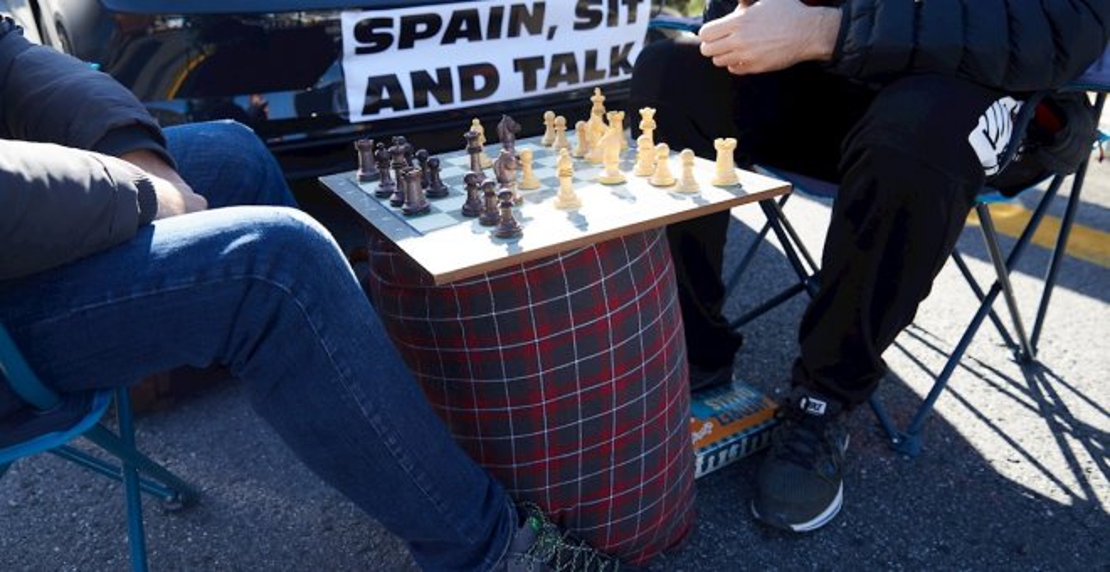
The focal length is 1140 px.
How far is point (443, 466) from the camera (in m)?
1.104
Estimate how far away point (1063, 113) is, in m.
1.440
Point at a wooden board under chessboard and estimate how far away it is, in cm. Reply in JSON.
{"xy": [539, 212], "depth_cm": 119.4}
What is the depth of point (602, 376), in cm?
119.8
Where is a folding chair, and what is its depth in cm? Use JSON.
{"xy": [993, 246], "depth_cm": 153.3}
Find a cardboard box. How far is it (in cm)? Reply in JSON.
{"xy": [729, 424], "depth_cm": 150.1}
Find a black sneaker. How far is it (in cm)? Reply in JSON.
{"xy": [803, 465], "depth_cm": 139.7}
